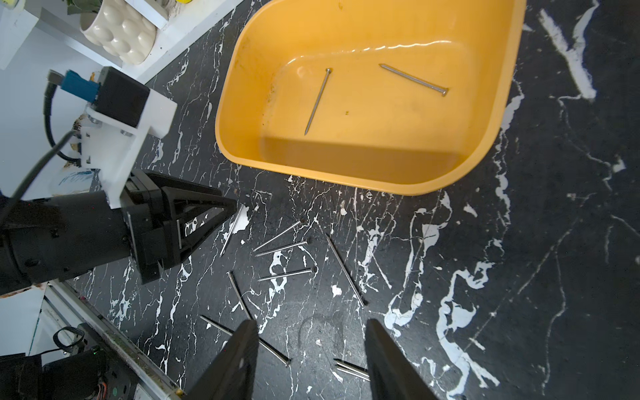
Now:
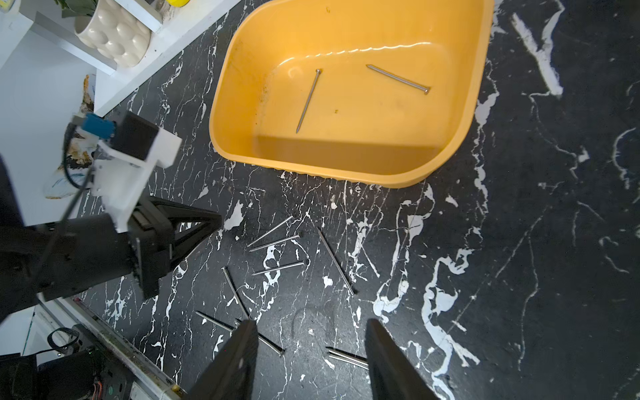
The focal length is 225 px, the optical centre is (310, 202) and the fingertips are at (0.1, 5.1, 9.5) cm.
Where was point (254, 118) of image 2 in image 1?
[261, 119]
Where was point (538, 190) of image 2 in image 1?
[567, 202]
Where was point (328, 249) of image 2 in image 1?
[337, 257]
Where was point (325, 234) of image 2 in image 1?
[334, 241]
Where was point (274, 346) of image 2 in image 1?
[280, 355]
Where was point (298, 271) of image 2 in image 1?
[305, 279]
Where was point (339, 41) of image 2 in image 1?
[350, 39]
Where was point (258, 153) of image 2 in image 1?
[265, 155]
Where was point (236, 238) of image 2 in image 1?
[241, 242]
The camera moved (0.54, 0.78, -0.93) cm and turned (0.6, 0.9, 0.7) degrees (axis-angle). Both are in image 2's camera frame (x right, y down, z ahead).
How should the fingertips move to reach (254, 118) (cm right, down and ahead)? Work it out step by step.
In image 1: (261, 119)
Lens distortion: small
Without the rotation = (261, 119) rotated by (-0.6, -0.9, -0.7) degrees = (256, 122)
Shift in y = 122 - 118 = 4 px, too small to triangulate
Depth by eye ≈ 29.9 cm
Right of the camera ≈ -7.5 cm
Down from the camera ≈ -10.4 cm
From the fingertips = (right, down, depth) - fingertips = (-7.5, -10.4, 29.9) - (0.1, 5.1, 9.5) = (-7.6, -15.5, 20.4) cm
Between the fingers? no
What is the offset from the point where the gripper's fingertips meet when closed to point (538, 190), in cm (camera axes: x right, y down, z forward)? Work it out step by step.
In image 1: (567, 202)
Lens distortion: small
Without the rotation = (567, 202) rotated by (-0.6, -0.9, -0.7) degrees = (559, 201)
Shift in x = 559 - 538 = 21 px
Pixels from centre = 559 - 310 = 249 px
Depth = (focal length * move right - pixels from centre * move ahead) / shift = (225 * 0.54 - 249 * (-0.93)) / 21 = (121.5 - (-231.57)) / 21 = 353.07 / 21 = 16.8 cm
Right of the camera ≈ 17.2 cm
Down from the camera ≈ -0.8 cm
From the fingertips = (right, down, depth) - fingertips = (17.2, -0.8, 16.8) - (0.1, 5.1, 9.5) = (17.1, -5.9, 7.3) cm
Between the fingers? no
